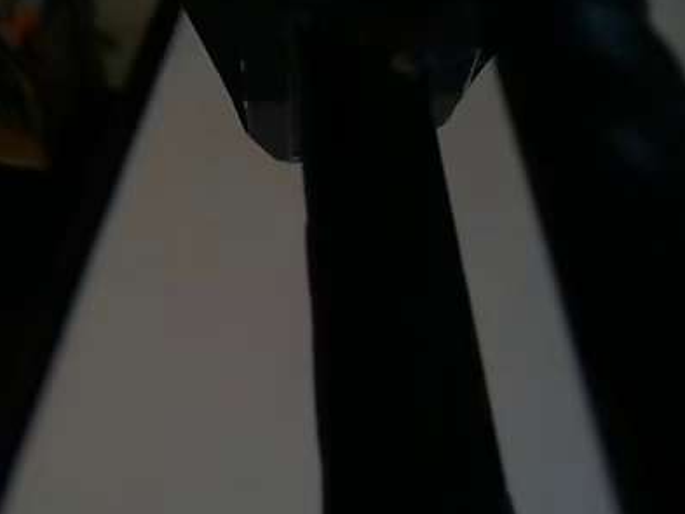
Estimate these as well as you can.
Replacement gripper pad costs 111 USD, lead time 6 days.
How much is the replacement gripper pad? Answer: The replacement gripper pad costs 111 USD.
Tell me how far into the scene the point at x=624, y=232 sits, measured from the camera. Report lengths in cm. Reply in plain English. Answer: 6.2 cm from the camera.
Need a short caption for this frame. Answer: Dim wrist-camera view of dark shapes on grey
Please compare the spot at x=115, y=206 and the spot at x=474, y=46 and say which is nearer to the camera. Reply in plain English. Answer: The spot at x=474, y=46 is closest.
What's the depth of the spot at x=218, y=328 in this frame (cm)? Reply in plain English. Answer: 44.0 cm.
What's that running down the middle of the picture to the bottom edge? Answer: It's a long, black, bar-like shape, too dark to identify for certain.
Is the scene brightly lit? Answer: No, the picture is very dark.
